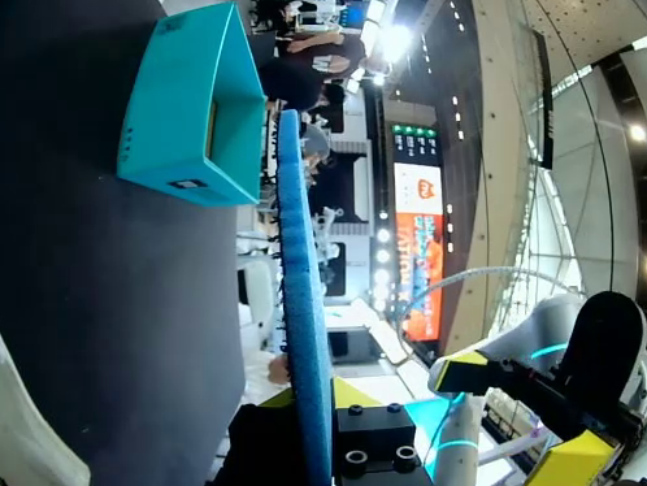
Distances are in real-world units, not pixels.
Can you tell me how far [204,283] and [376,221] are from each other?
20.225 feet

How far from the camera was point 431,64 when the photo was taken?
19.425 feet

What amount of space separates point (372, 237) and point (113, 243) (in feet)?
21.252

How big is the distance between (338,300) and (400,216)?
257.7 centimetres

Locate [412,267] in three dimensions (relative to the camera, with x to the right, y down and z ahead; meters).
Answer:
(2.155, 0.555, 6.406)

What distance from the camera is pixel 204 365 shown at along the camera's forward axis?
575 millimetres

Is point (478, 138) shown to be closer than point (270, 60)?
No

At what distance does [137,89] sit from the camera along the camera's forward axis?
0.936 ft

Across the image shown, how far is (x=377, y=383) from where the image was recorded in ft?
14.397

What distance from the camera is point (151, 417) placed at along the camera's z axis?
0.311 metres

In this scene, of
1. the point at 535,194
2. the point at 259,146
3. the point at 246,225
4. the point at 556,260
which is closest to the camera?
the point at 259,146

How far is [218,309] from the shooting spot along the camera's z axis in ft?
2.375

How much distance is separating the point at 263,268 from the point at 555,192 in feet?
16.949

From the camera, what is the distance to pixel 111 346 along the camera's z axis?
0.260m

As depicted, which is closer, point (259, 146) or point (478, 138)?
point (259, 146)

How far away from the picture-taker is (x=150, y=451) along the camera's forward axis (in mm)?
274

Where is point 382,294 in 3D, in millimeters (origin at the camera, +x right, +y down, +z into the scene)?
(1462, 1252, 6596)

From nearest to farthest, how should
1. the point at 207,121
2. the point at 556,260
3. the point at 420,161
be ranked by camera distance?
the point at 207,121
the point at 556,260
the point at 420,161

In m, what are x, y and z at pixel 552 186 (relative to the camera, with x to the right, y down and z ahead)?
(4.192, -1.191, 3.687)

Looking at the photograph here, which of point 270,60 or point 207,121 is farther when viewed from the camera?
point 270,60

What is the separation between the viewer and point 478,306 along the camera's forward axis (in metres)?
5.052

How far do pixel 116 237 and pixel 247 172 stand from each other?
0.401m

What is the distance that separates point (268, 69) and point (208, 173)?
1.618 meters
